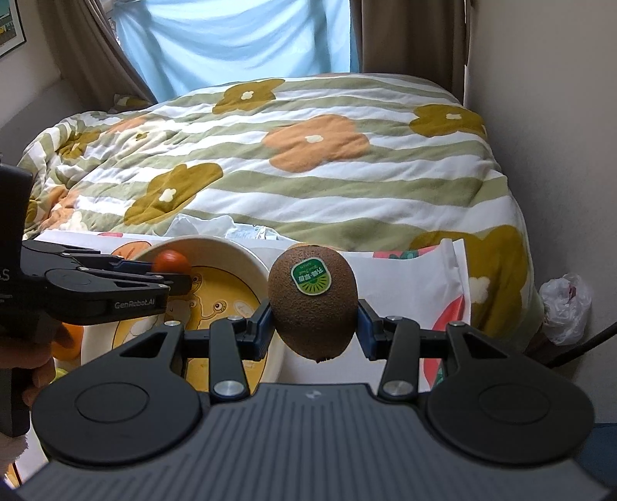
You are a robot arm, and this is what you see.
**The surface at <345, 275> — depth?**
0.13 m.

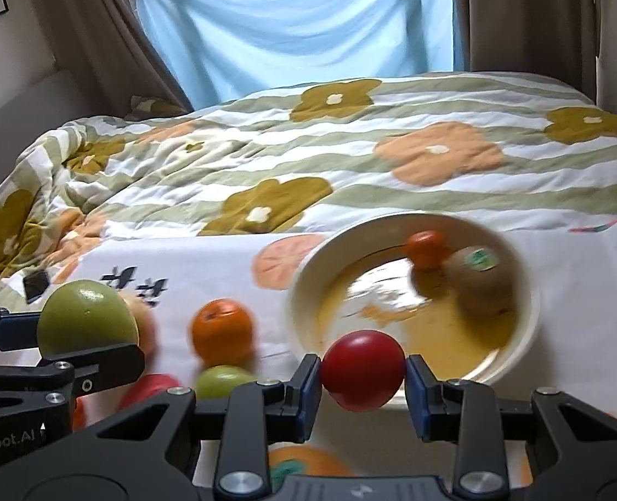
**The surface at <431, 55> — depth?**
1.46 m.

